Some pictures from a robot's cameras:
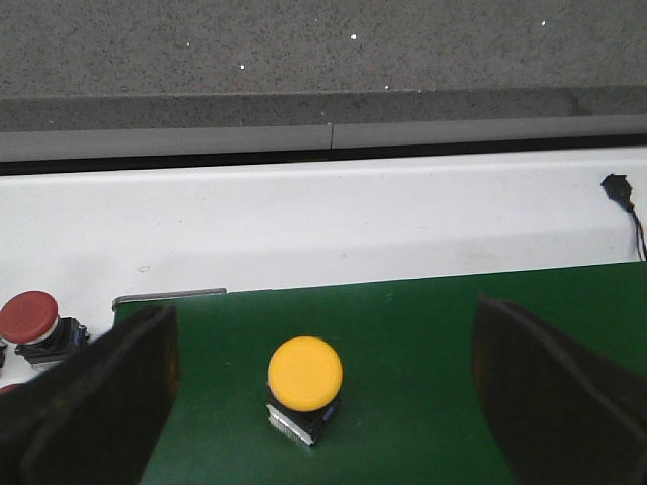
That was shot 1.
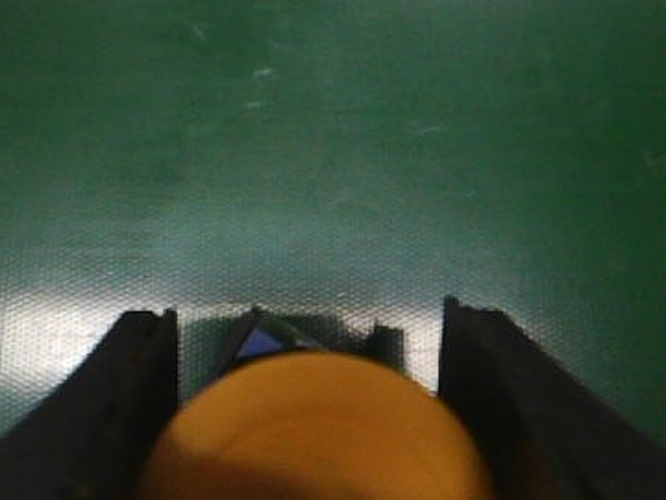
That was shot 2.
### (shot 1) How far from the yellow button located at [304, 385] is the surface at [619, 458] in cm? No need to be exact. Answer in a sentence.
The estimated distance from the yellow button located at [304, 385] to the surface at [619, 458] is 20 cm.

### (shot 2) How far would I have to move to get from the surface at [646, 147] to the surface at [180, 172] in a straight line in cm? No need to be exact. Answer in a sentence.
The surface at [646, 147] and the surface at [180, 172] are 9 cm apart.

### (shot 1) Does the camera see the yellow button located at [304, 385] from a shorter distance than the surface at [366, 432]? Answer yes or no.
yes

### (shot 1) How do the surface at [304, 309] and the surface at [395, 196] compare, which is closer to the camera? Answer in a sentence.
Checking the surface at [304, 309] against the surface at [395, 196], the one with less depth is the surface at [304, 309].

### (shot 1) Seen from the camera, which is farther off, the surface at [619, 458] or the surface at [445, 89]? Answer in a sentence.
Of the surface at [619, 458] and the surface at [445, 89], the more remote from the camera is the surface at [445, 89].

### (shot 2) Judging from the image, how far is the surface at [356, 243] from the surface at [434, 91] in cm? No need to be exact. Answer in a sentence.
In the real scene, the surface at [356, 243] and the surface at [434, 91] are separated by 3 cm, point to point.

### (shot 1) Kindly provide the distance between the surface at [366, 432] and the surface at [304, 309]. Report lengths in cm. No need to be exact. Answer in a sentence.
Between the surface at [366, 432] and the surface at [304, 309], the distance is 9 cm.

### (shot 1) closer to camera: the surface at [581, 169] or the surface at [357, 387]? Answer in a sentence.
For the surface at [581, 169] versus the surface at [357, 387], closer to the camera is the surface at [357, 387].

